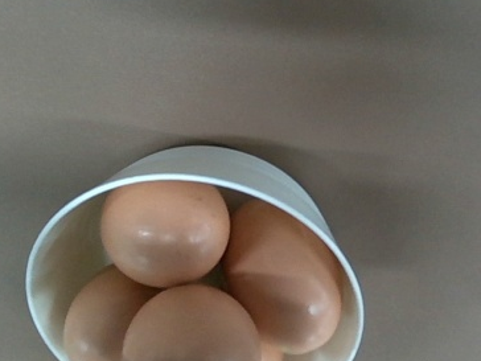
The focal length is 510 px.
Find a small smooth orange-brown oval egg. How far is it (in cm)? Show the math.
Position in the image: (163, 229)
Opposite edges: (102, 234), (227, 234)
Size in the image = 227 - 102 = 125 px
Real size ≈ 4.1 cm
Depth = focal length × real size / size in the image = 510 × 4.1 / 125 = 16.7 cm
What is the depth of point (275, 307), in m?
0.175
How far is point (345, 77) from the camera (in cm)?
18.0
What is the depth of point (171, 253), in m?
0.164
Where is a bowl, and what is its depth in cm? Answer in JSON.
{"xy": [66, 255], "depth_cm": 19.5}
